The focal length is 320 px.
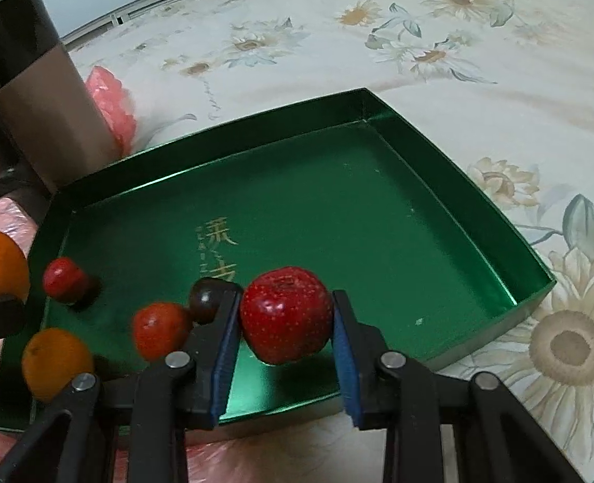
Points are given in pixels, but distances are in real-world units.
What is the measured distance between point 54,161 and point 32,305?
0.447ft

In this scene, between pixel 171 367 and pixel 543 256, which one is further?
pixel 543 256

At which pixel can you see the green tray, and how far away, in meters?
(475, 200), 0.160 meters

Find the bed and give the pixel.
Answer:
(475,39)

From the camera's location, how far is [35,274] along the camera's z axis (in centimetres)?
17.9

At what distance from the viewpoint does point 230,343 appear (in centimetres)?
9.3

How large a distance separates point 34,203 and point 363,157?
0.299m

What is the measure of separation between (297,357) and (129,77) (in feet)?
1.917

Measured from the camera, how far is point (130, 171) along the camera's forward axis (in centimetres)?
24.6

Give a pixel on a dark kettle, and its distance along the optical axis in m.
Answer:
[18,112], 0.172 m

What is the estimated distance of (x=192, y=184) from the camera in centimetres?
24.5

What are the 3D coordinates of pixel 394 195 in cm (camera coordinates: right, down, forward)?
(6.6, -3.0, 20.7)

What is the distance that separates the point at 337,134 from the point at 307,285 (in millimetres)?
191

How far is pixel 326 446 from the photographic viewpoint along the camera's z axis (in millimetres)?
120

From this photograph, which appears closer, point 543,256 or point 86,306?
point 543,256

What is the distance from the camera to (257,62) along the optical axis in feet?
1.255

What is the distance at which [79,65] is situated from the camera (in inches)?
28.72

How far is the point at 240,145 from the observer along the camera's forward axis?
0.260m

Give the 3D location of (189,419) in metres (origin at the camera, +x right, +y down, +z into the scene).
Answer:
(-0.026, 0.045, 0.067)

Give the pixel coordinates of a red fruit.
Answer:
(286, 314)

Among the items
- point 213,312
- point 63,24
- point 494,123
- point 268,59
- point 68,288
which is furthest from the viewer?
point 63,24
